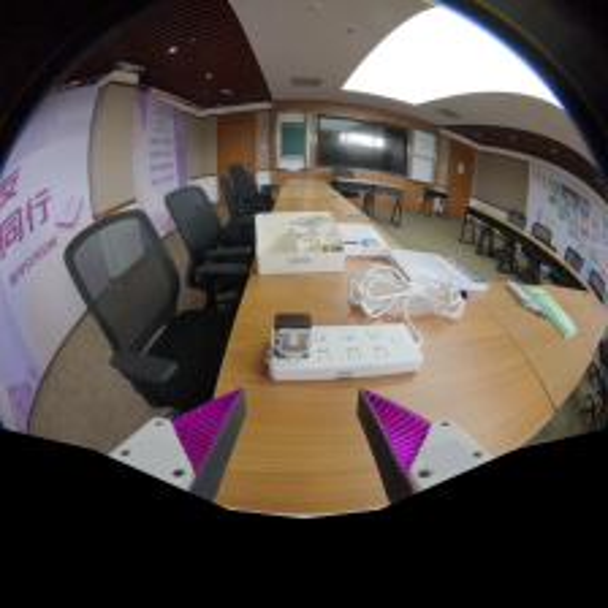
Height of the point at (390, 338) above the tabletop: 0.027 metres
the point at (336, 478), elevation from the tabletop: 0.000 metres
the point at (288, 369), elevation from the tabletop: 0.022 metres
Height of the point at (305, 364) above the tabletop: 0.026 metres
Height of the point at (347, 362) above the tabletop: 0.027 metres
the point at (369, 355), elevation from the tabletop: 0.027 metres
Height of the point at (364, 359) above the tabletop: 0.027 metres
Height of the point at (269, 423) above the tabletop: 0.000 metres
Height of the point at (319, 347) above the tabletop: 0.026 metres
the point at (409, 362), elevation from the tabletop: 0.024 metres
